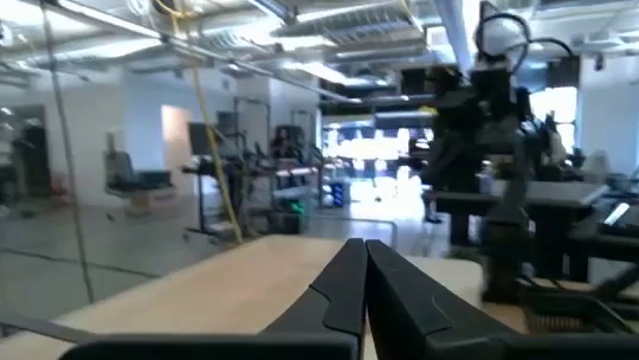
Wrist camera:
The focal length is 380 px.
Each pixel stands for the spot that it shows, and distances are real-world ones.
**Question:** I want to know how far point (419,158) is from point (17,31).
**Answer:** ~5.74 m

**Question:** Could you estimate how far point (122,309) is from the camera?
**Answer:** ~0.32 m

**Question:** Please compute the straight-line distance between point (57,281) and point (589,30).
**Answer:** ~5.78 m

